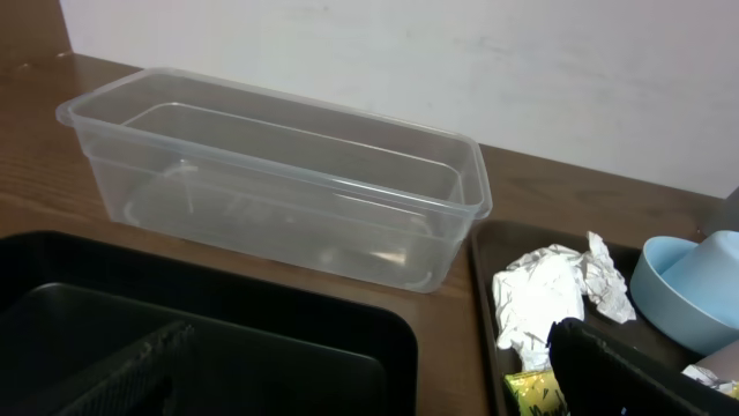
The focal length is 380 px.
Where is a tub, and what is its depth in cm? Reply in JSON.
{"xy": [277, 184], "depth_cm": 26.1}
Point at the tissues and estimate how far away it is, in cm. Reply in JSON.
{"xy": [543, 294], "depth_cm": 29.5}
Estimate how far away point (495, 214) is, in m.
0.431
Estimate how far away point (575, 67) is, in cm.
50.5
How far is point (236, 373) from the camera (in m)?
0.228
